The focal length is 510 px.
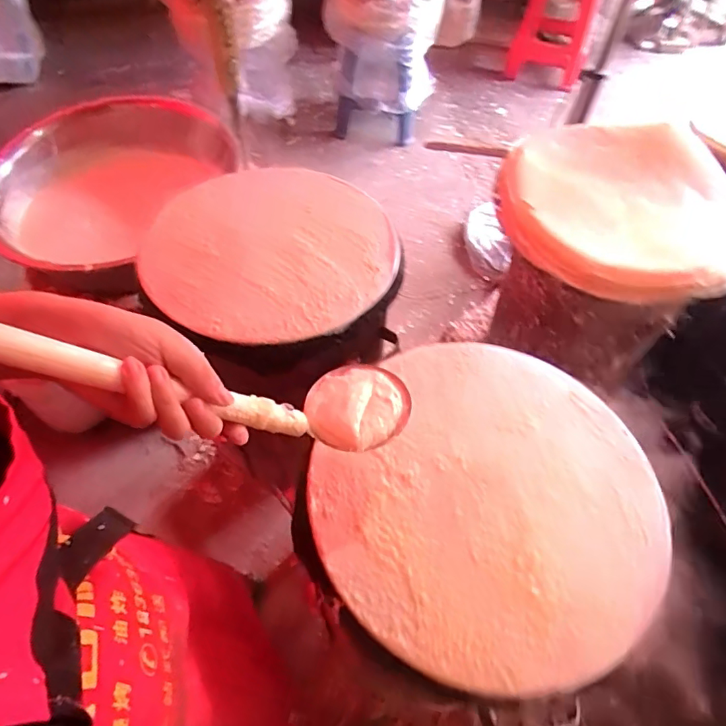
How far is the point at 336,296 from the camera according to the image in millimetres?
696

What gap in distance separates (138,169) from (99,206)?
0.403 feet

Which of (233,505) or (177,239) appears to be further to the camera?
(233,505)

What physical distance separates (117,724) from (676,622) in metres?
1.290

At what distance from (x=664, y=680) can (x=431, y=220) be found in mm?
1588

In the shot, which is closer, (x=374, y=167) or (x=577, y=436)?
(x=577, y=436)

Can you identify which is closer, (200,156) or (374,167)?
(200,156)

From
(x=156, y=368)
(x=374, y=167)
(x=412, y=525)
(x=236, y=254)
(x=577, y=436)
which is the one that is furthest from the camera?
(x=374, y=167)

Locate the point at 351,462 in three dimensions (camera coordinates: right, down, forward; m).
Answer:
(-0.013, 0.108, 0.552)

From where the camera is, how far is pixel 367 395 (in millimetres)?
451

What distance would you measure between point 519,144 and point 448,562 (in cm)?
70.3

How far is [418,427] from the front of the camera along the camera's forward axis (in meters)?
0.576

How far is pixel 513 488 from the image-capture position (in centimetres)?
53.9

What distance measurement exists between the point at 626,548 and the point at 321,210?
2.015 ft

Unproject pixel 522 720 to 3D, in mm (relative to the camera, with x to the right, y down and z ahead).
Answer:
(332, 745, 1060)

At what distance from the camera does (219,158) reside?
1130 mm

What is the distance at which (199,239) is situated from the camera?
74.9 centimetres

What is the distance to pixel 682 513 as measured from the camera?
46.64 inches

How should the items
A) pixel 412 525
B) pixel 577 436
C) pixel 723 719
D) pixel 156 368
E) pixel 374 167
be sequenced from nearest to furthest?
pixel 156 368 → pixel 412 525 → pixel 577 436 → pixel 723 719 → pixel 374 167

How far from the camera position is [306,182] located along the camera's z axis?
0.849 meters

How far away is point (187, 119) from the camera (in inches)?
45.01

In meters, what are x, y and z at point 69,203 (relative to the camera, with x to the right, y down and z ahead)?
(-0.651, -0.353, 1.128)

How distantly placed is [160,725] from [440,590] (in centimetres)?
25.2
